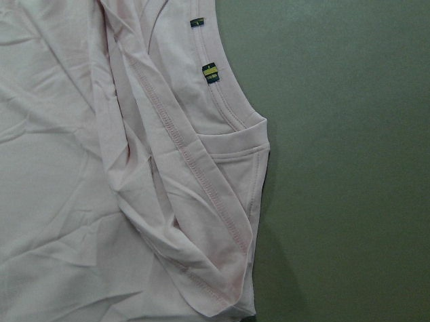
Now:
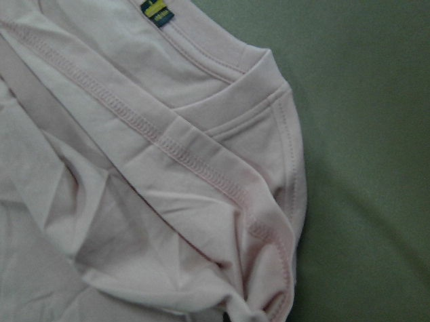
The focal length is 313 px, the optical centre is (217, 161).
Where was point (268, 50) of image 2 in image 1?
[265, 119]
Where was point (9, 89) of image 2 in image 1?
[115, 89]
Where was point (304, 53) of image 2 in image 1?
[287, 129]
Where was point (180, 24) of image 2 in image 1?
[220, 85]
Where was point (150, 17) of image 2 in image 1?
[205, 75]
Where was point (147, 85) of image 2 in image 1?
[188, 115]
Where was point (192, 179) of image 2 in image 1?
[191, 179]
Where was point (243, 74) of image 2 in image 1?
[245, 128]
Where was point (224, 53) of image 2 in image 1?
[239, 112]
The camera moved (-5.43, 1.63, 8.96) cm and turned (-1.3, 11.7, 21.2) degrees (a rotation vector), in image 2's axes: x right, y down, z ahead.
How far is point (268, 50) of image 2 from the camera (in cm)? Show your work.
Same point in image 1: (265, 119)
Lens distortion: small
With the camera's turn undone = (265, 119) rotated by (1.3, -11.7, -21.2) degrees = (183, 109)
Disparity in x = 183 - 268 = -85 px
Pixels from centre = 183 - 217 = -34 px
Depth = (focal length * move right - pixels from centre * move ahead) / disparity = (313 * (-5.43) - (-34) * 8.96) / (-85) = (-1699.59 - (-304.64)) / (-85) = -1394.95 / (-85) = 16.4 cm
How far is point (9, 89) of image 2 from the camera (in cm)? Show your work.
Same point in image 1: (115, 89)
Lens distortion: small
With the camera's turn undone = (115, 89) rotated by (1.3, -11.7, -21.2) degrees = (15, 133)
Disparity in y = 133 - 89 = 44 px
Pixels from centre = 133 - 161 = -28 px
Depth = (focal length * move down - pixels from centre * move ahead) / disparity = (313 * 1.63 - (-28) * 8.96) / 44 = (510.19 - (-250.88)) / 44 = 761.07 / 44 = 17.3 cm
